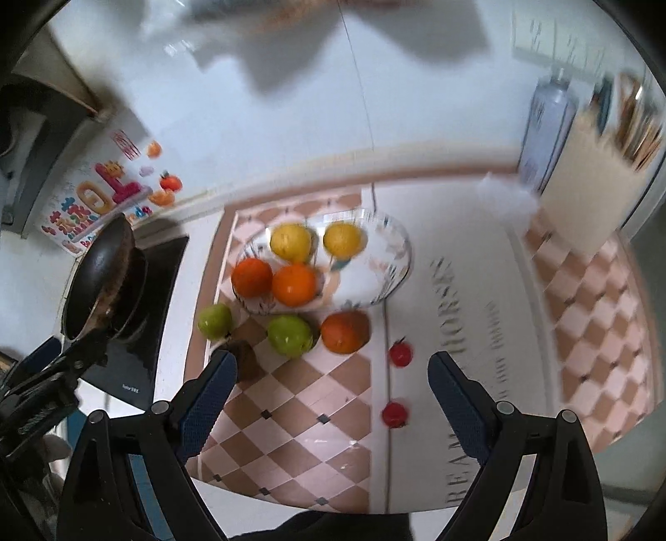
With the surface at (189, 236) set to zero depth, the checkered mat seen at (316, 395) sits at -217 mm.
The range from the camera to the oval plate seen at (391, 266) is 354 mm.
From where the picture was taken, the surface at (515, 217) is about 339 mm away.
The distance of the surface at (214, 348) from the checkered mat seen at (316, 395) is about 189 mm.
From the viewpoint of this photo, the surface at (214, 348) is 378 mm away.
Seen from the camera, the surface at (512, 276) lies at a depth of 309 mm.
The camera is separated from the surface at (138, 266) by 425 mm.
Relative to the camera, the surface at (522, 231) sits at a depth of 332 mm.
